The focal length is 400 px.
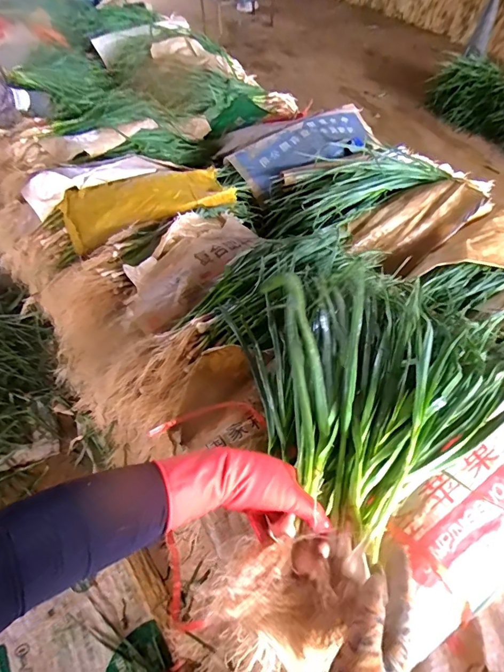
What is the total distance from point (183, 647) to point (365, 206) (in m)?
1.174

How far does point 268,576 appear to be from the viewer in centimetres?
35.0

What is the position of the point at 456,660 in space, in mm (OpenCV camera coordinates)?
(265, 421, 513)

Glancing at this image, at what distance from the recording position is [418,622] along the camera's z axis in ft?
1.477

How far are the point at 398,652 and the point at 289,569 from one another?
10.1cm

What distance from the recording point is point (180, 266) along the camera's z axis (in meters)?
1.008

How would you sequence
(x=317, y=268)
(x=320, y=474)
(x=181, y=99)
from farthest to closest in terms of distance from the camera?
1. (x=181, y=99)
2. (x=317, y=268)
3. (x=320, y=474)

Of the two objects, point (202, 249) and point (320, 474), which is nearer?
point (320, 474)

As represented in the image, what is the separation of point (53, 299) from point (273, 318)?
691 mm

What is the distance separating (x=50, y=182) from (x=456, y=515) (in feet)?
4.117

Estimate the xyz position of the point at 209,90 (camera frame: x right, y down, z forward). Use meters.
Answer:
(-0.200, -1.158, 1.866)

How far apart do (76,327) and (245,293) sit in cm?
59.1

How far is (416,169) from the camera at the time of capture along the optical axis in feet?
4.227

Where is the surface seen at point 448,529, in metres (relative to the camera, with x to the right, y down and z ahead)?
(0.242, 0.238, 0.488)

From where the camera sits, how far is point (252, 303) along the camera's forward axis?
0.829 meters

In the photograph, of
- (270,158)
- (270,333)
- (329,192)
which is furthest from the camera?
(270,158)

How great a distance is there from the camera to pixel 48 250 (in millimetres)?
1166

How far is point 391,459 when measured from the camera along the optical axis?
1.531 ft

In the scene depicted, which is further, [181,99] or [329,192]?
[181,99]

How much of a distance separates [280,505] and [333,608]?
0.096m

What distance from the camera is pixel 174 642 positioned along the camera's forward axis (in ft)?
2.172

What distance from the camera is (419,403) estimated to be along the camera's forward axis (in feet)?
1.586

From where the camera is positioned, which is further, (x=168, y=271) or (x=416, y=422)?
(x=168, y=271)
